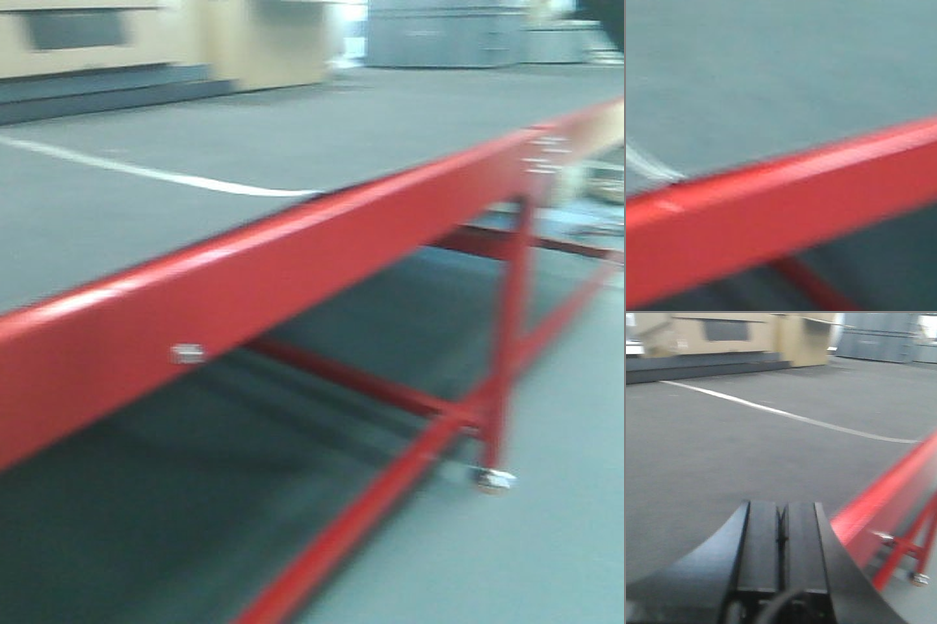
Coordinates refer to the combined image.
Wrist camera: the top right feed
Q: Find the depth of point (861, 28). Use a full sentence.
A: The depth at point (861, 28) is 49.0 in.
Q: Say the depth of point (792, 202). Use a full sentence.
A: Point (792, 202) has a depth from the camera of 31.1 in.
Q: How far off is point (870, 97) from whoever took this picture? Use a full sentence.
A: The camera sees point (870, 97) at a depth of 38.5 in.
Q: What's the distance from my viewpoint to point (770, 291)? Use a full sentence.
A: The depth of point (770, 291) is 72.9 in.
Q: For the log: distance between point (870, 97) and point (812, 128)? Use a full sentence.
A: In the real scene, point (870, 97) and point (812, 128) are separated by 5.1 in, point to point.
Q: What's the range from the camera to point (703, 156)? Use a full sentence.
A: The image puts point (703, 156) at a depth of 31.4 in.
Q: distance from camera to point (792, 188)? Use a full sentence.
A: Looking through the camera, point (792, 188) is about 30.8 in away.
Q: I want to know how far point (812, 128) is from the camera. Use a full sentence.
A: The depth at point (812, 128) is 34.7 in.
